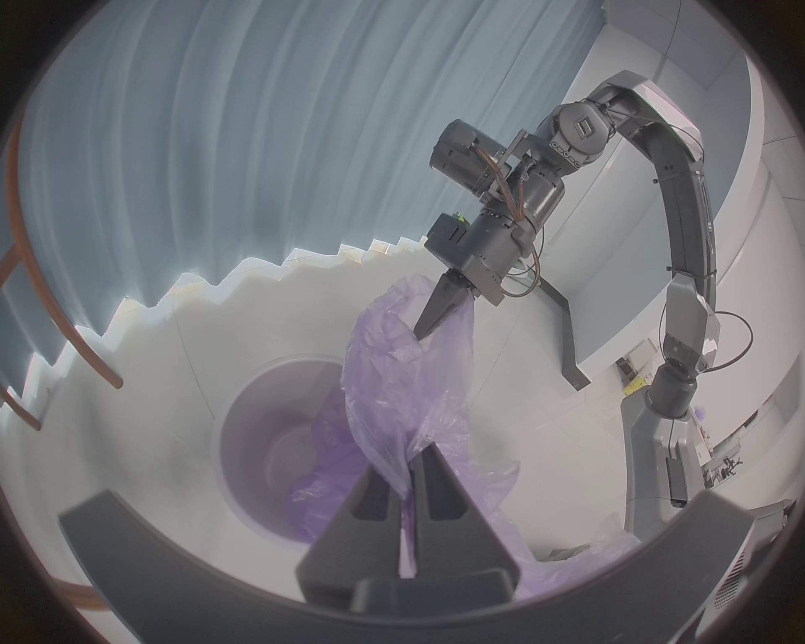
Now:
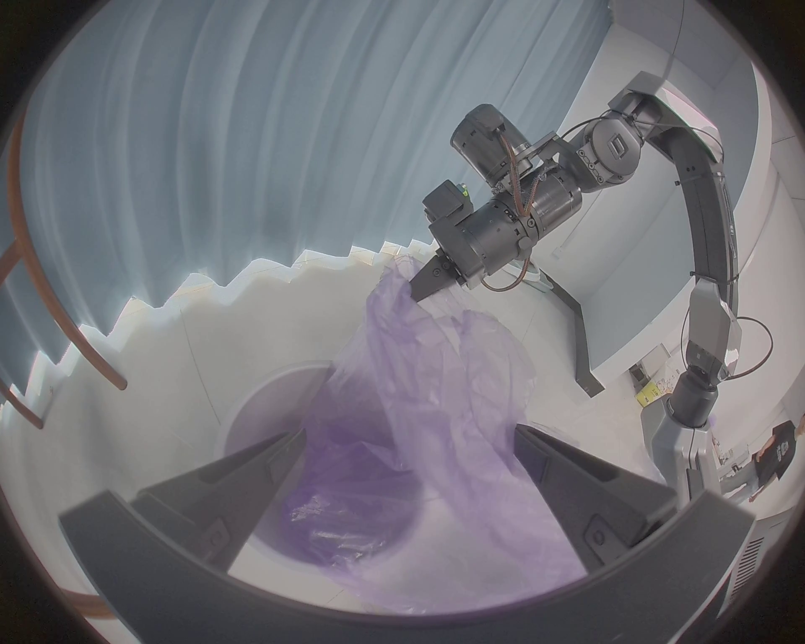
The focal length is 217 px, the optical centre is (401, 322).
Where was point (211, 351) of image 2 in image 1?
[204, 348]
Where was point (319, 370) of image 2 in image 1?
[310, 362]
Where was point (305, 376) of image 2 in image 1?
[294, 369]
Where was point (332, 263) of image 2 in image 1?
[322, 261]
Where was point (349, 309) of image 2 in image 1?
[337, 306]
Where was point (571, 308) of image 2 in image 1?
[559, 304]
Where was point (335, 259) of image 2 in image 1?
[324, 258]
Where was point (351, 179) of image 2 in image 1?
[340, 179]
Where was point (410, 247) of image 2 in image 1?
[399, 245]
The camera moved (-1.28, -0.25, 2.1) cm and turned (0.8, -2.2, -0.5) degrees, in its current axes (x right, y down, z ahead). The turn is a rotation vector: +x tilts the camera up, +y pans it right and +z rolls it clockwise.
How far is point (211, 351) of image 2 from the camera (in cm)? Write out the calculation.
Same point in image 1: (204, 348)
Lens distortion: too large to triangulate
Depth by eye ≈ 41.5 cm
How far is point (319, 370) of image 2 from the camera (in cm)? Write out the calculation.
Same point in image 1: (310, 362)
Lens distortion: small
Without the rotation = (310, 362) rotated by (-0.8, 2.2, 0.5) degrees = (319, 364)
Parallax in y = 364 - 370 = -6 px, too small to triangulate
Depth by eye ≈ 26.0 cm
